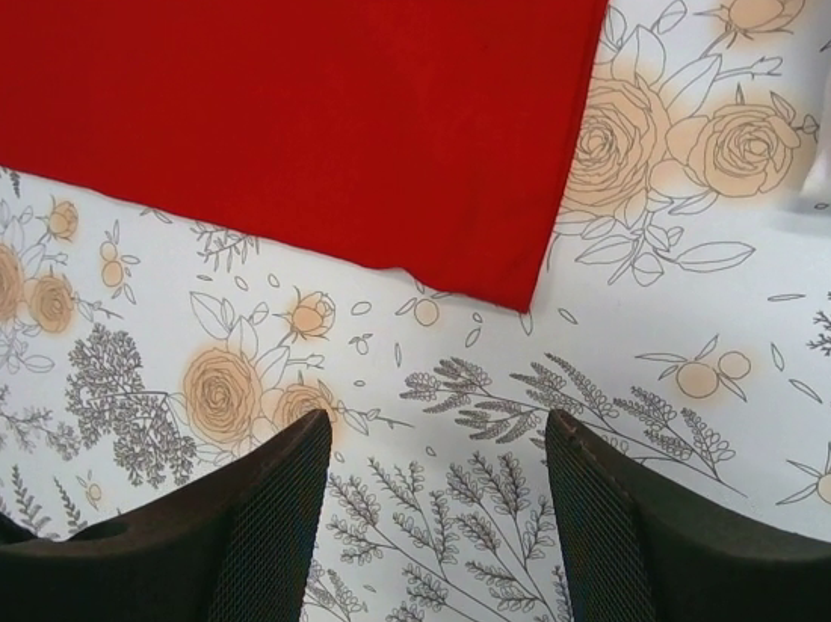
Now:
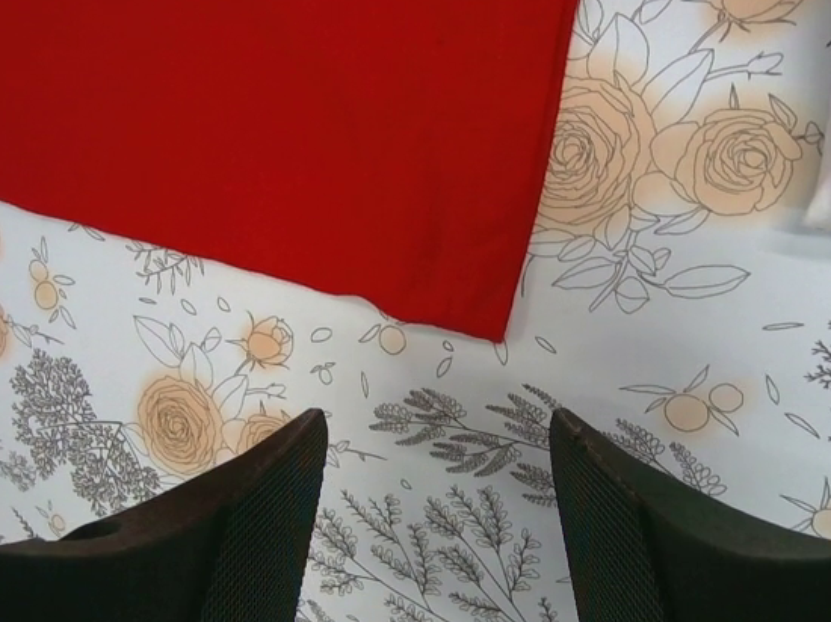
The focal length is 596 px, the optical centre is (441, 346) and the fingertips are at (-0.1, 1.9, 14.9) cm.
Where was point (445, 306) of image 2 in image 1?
[477, 279]
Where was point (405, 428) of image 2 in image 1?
[433, 395]
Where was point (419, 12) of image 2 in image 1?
[467, 24]
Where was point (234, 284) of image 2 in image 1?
[286, 261]
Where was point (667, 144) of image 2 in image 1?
[680, 135]
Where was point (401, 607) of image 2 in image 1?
[418, 577]
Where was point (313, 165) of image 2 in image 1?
[366, 153]
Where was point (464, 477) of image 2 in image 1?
[486, 444]
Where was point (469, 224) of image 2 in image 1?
[502, 204]
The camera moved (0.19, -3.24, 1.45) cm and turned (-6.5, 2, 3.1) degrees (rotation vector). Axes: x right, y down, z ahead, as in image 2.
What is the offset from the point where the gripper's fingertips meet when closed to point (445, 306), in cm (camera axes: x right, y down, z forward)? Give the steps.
In image 1: (477, 279)
Lens distortion: small
Corrected for the turn = (477, 279) rotated by (6.5, -2, -3.1) degrees = (451, 208)
Disparity in y = 208 − 306 = -98 px
Pixels from centre = 208 − 346 = -138 px
Depth = (focal length × move down − pixels from centre × move ahead) ÷ disparity = (596 × (-3.24) − (-138) × 1.45) ÷ (-98) = (-1931.04 − (-200.1)) ÷ (-98) = -1730.94 ÷ (-98) = 17.7 cm
Right of the camera = (x − centre x) × depth ÷ focal length = (445 − 441) × 17.7 ÷ 596 = 0.1 cm
Down from the camera = (y − centre y) × depth ÷ focal length = (306 − 346) × 17.7 ÷ 596 = -1.2 cm
From the fingertips = (right, down, depth) − fingertips = (0.1, -1.2, 17.7) − (-0.1, 1.9, 14.9) = (0.2, -3.1, 2.8) cm
Is that point where the fingertips would close? no
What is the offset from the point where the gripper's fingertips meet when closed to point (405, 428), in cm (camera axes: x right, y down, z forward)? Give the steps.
In image 1: (433, 395)
Lens distortion: small
Corrected for the turn = (433, 395) rotated by (6.5, -2, -3.1) degrees = (413, 328)
Disparity in y = 328 − 428 = -100 px
Pixels from centre = 328 − 346 = -18 px
Depth = (focal length × move down − pixels from centre × move ahead) ÷ disparity = (596 × (-3.24) − (-18) × 1.45) ÷ (-100) = (-1931.04 − (-26.1)) ÷ (-100) = -1904.94 ÷ (-100) = 19.0 cm
Right of the camera = (x − centre x) × depth ÷ focal length = (405 − 441) × 19.0 ÷ 596 = -1.1 cm
Down from the camera = (y − centre y) × depth ÷ focal length = (428 − 346) × 19.0 ÷ 596 = 2.6 cm
From the fingertips = (right, down, depth) − fingertips = (-1.1, 2.6, 19.0) − (-0.1, 1.9, 14.9) = (-1.0, 0.7, 4.1) cm
Is that point where the fingertips would close? no
